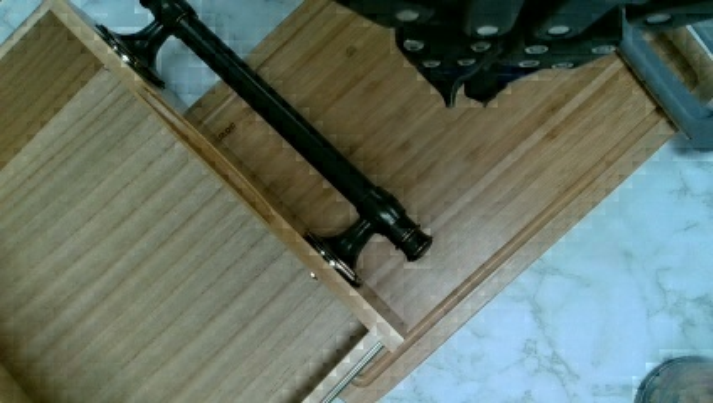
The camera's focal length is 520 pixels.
> What's the range from the camera to the wooden cutting board at [505, 177] in inches? No need to be exact. Reply in plain English.
Maybe 17 inches.
> Find the distance between the black bar handle at [286, 126] and the camera. Report lengths in inches. No need to be exact. Reply in plain English.
The black bar handle at [286, 126] sits about 15 inches away.
> Find the distance between pixel [644, 39] and the camera. Report lengths in inches. No need to be exact. Reply in plain English.
Approximately 17 inches.
> Give the depth of pixel [313, 324] relative to the camera. Report lengths in inches. No need to be exact. Reply in plain English.
17 inches.
> What's the depth of pixel [379, 64] in this frame in inches? No need to be exact. Reply in plain English.
I'd estimate 18 inches.
> How far away does pixel [695, 178] sit from the point where this was shot in inches? No need to be exact. Reply in plain English.
Looks like 17 inches.
